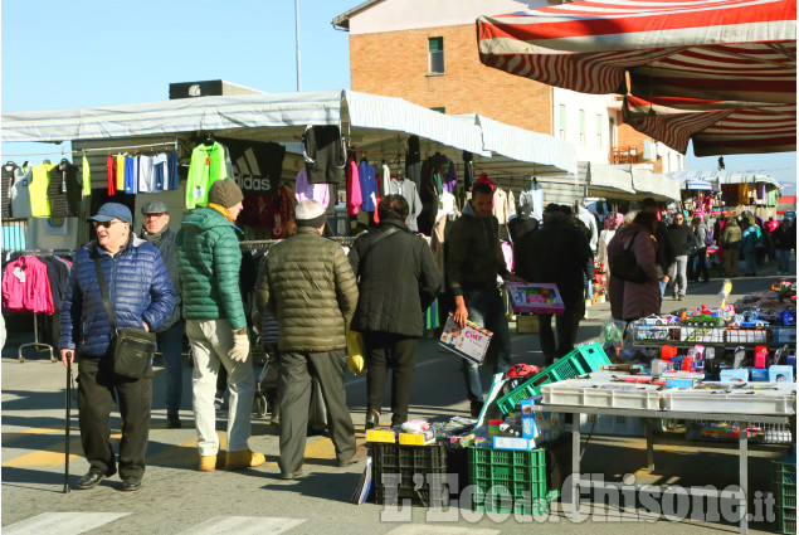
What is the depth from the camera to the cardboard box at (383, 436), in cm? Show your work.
Edge pixels: (365, 434), (396, 436)
Real size across the view ≈ 19.4 cm
Size in the image = √((396 − 365)² + (436 − 434)²) = 31 px
Focal length ≈ 1100 px
Distance = focal length × real size ÷ size in the image = 1100 × 19.4 ÷ 31 = 688.4 cm
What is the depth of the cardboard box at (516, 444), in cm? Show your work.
Edge pixels: (492, 442), (535, 444)
Real size across the view ≈ 25.1 cm
Size in the image = √((535 − 492)² + (444 − 442)²) = 43 px
Distance = focal length × real size ÷ size in the image = 1100 × 25.1 ÷ 43 = 642.1 cm
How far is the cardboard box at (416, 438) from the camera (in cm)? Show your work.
Edge pixels: (398, 439), (435, 437)
Real size across the view ≈ 22.9 cm
Size in the image = √((435 − 398)² + (439 − 437)²) = 37 px
Distance = focal length × real size ÷ size in the image = 1100 × 22.9 ÷ 37 = 680.8 cm
